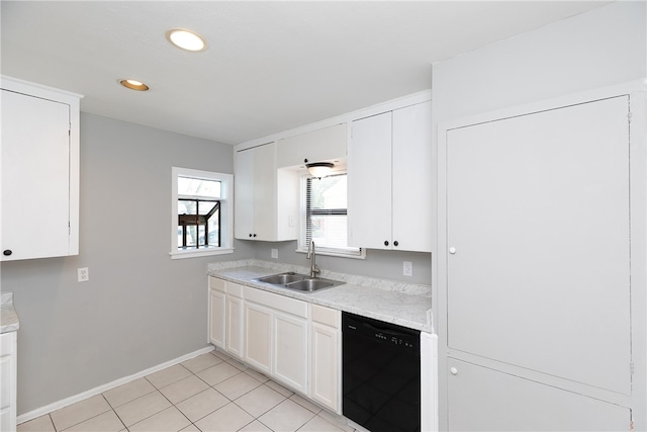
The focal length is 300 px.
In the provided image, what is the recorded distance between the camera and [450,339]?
167 centimetres

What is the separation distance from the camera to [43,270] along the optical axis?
238 centimetres

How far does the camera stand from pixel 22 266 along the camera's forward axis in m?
2.28

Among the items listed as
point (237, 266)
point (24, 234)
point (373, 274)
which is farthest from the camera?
point (237, 266)

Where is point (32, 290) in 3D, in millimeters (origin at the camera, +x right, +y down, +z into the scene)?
(-2260, 582, 2330)

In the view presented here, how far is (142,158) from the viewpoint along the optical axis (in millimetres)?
2936

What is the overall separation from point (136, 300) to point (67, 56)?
213 centimetres

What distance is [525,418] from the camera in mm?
1427

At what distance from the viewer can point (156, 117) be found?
2.73 metres

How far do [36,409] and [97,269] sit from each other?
109cm

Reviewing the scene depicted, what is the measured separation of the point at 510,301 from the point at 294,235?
2.27 meters

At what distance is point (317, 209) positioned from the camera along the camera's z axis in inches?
130

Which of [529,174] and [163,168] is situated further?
[163,168]

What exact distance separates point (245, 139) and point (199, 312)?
203 centimetres

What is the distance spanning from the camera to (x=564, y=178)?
1.34 meters

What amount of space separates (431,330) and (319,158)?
1.70m

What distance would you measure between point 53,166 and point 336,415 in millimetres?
2751

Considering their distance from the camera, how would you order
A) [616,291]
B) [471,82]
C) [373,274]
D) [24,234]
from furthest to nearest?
1. [373,274]
2. [24,234]
3. [471,82]
4. [616,291]

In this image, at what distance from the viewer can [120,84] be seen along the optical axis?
2.04 meters

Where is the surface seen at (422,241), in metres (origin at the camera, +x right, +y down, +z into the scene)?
(0.70, 0.18, 2.13)

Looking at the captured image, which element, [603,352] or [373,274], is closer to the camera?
[603,352]

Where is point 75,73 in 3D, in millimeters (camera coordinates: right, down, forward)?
(-1561, -897, 1885)

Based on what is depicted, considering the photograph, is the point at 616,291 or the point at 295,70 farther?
the point at 295,70
